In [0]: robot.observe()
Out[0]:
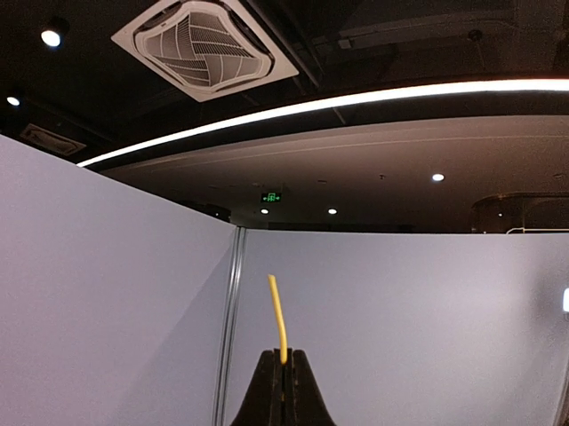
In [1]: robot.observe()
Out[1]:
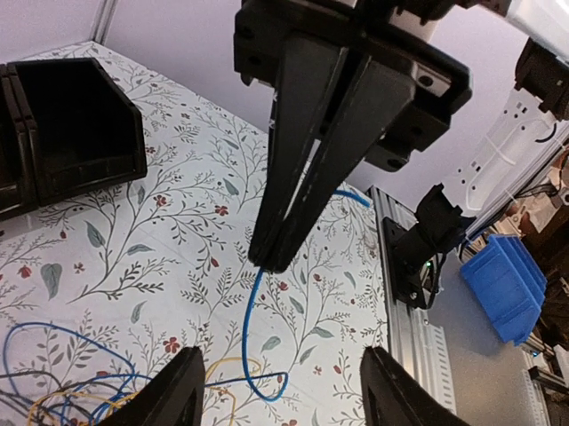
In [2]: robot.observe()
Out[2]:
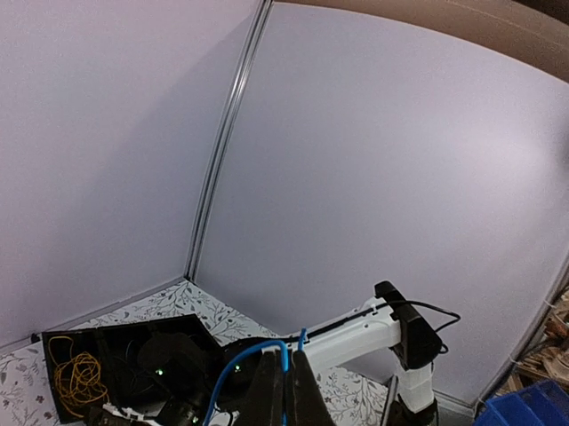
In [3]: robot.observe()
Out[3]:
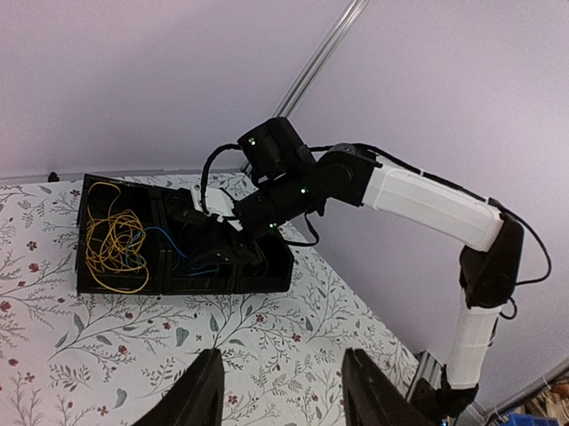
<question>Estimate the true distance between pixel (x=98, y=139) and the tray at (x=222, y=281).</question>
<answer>Straight line: 36 cm.</answer>
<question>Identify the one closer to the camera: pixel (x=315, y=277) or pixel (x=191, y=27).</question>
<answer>pixel (x=191, y=27)</answer>
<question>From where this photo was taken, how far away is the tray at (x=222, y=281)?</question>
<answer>The tray at (x=222, y=281) sits about 46 cm away.</answer>
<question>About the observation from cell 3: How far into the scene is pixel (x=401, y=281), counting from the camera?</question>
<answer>71 cm.</answer>
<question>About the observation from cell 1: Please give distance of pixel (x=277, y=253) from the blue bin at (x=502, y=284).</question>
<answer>Just about 63 cm.</answer>
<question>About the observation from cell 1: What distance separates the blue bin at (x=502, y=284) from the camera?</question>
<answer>Roughly 51 cm from the viewpoint.</answer>
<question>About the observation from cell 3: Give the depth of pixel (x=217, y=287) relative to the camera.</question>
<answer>The depth is 45 cm.</answer>
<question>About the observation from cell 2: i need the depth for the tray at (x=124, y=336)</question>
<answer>About 55 cm from the camera.</answer>
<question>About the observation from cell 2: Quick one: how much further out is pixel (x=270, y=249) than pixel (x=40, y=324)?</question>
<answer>Estimated 37 cm.</answer>
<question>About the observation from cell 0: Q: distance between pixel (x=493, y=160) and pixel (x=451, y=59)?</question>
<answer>About 109 cm, straight-line.</answer>
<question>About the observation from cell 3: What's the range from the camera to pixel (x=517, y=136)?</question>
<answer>Its depth is about 51 cm.</answer>
